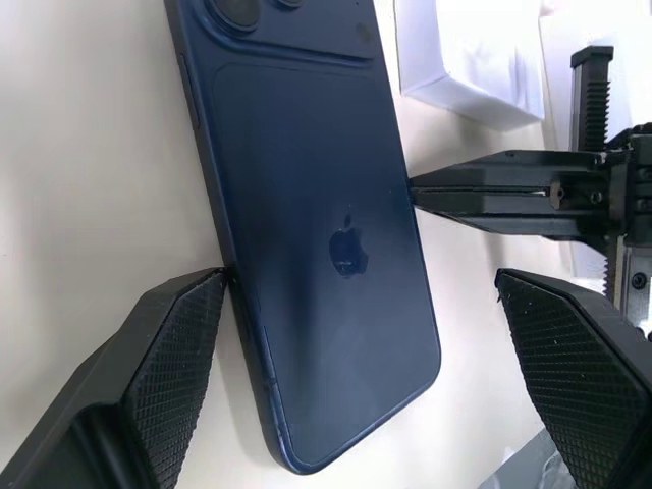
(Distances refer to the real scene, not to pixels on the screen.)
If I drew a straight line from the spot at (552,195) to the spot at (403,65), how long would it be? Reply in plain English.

Roughly 3.0 in in a straight line.

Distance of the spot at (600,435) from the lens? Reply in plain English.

Maybe 2.5 in.

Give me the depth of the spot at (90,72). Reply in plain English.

Roughly 3.4 in from the viewpoint.

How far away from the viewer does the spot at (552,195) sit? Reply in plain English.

It's about 5.9 in away.

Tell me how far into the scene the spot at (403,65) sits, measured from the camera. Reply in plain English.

Maybe 6.3 in.

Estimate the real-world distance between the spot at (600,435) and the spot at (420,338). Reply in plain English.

Best guess: 2.9 in.

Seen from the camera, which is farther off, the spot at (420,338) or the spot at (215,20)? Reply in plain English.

the spot at (420,338)

